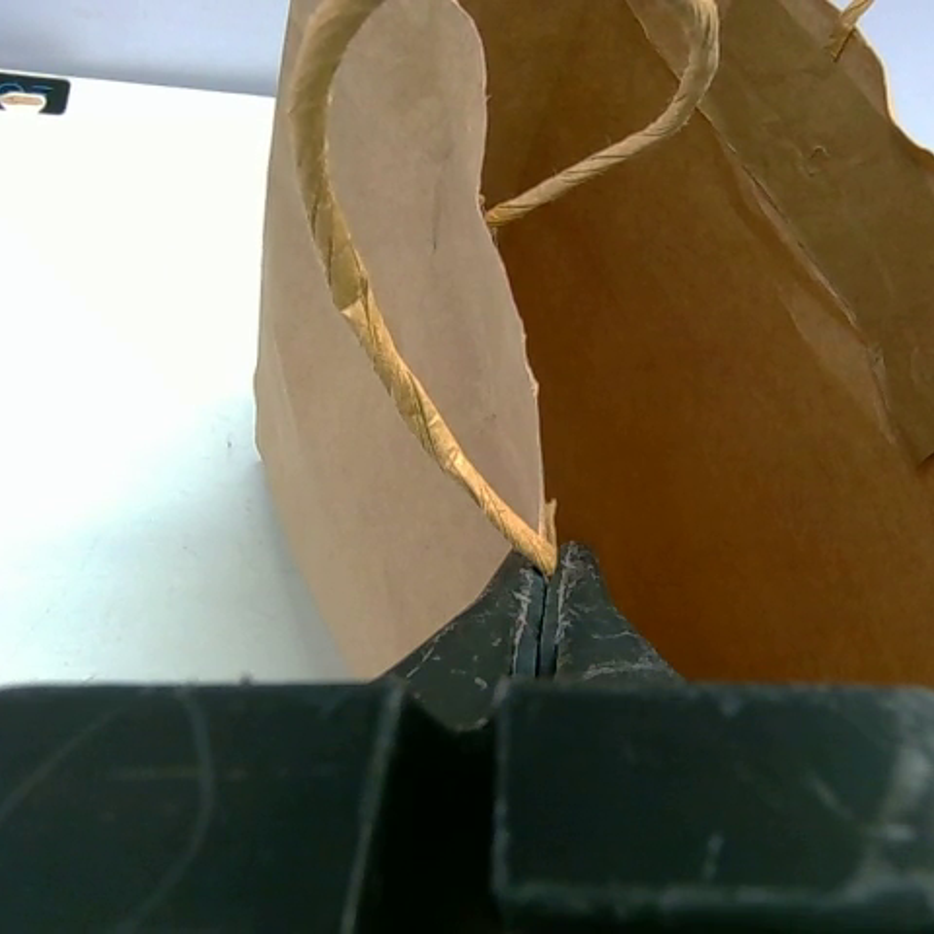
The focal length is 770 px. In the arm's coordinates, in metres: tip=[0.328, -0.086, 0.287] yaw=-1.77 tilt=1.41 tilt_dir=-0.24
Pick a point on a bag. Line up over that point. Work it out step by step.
Bag: pixel (775, 409)
Spot straight below the gripper: (431, 771)
Gap right in the image ≈ 0.088 m
Gap up in the image ≈ 0.090 m
Image right, in the arm's axes = (cos(yaw), sin(yaw)) = (cos(-1.77), sin(-1.77)) = (-0.198, -0.980)
Image up, in the arm's axes = (-sin(yaw), cos(yaw)) = (0.980, -0.198)
Move = gap right * image right + gap up * image up = 0.088 * (-0.198, -0.980) + 0.090 * (0.980, -0.198) = (0.071, -0.104) m
Target = tip + move = (0.328, -0.086) + (0.071, -0.104) = (0.399, -0.190) m
Length of the move = sqrt(0.071^2 + (-0.104)^2) = 0.126 m
Lined up before moving (within 0.02 m)? 0.126 >= 0.02, so no
